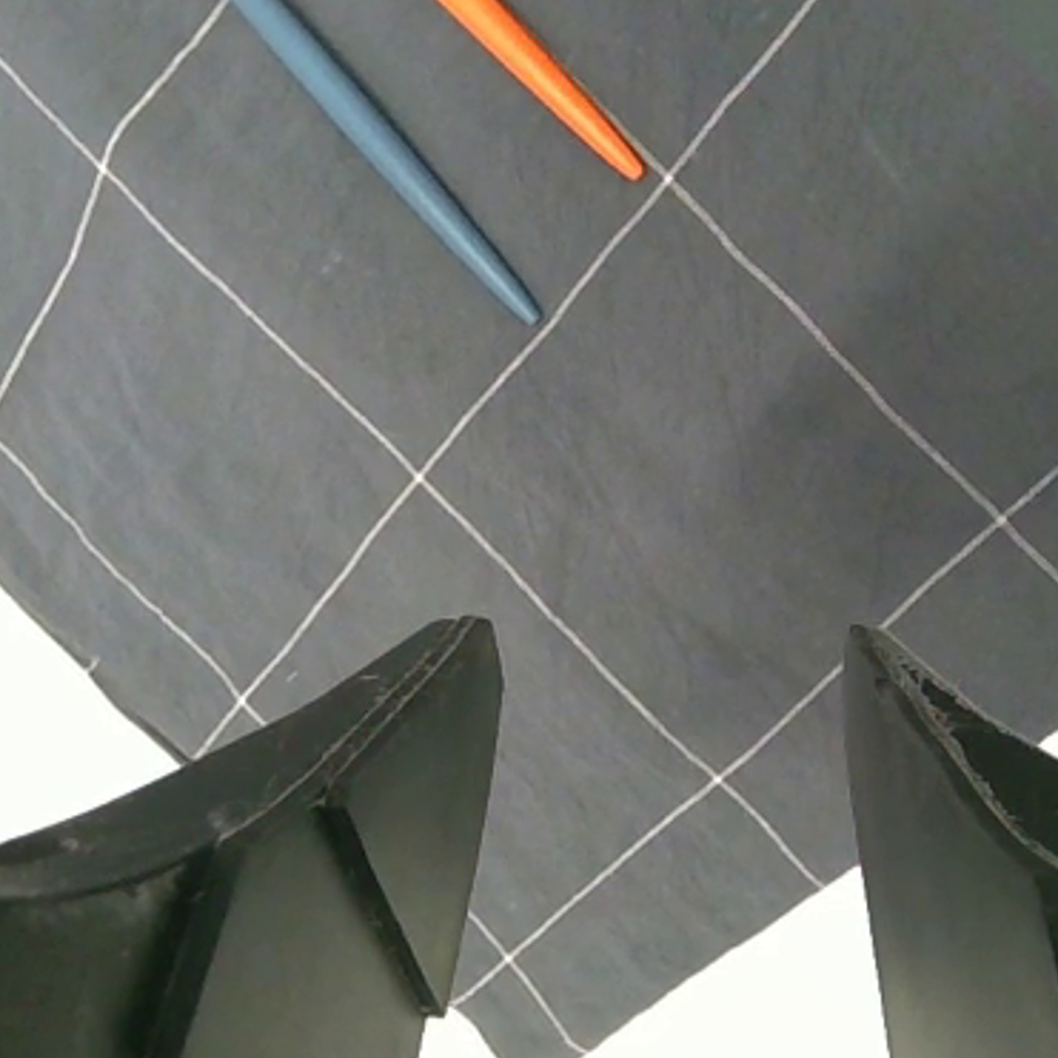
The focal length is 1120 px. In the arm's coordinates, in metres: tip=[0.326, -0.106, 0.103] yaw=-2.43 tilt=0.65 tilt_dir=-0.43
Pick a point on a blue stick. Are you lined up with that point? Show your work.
Blue stick: pixel (335, 92)
Going straight down, the gripper lands at: (809, 473)
Offset right in the picture ≈ -0.102 m
Offset up in the picture ≈ 0.075 m
Picture right, in the arm's axes = (cos(yaw), sin(yaw)) = (cos(-2.43), sin(-2.43)) = (-0.757, -0.653)
Picture up, in the arm's axes = (-sin(yaw), cos(yaw)) = (0.653, -0.757)
Move = offset right · picture right + offset up · picture up = -0.102 · (-0.757, -0.653) + 0.075 · (0.653, -0.757) = (0.126, 0.010) m
Target = tip + move = (0.326, -0.106) + (0.126, 0.010) = (0.452, -0.096) m
Distance to move = √(0.126² + 0.010²) = 0.126 m
Lined up (within 0.02 m)? 0.126 ≥ 0.02, so no
